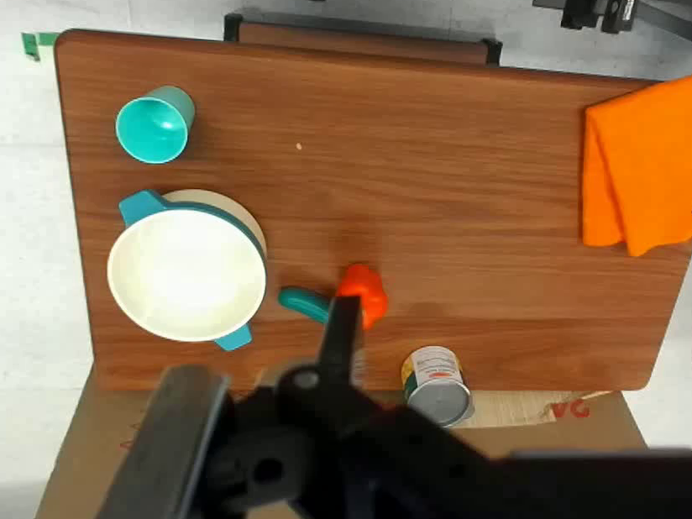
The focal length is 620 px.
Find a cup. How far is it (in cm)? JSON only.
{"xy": [155, 117], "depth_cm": 46.2}
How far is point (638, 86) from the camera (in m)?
0.545
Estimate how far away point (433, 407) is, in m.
0.596
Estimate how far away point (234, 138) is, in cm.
51.8
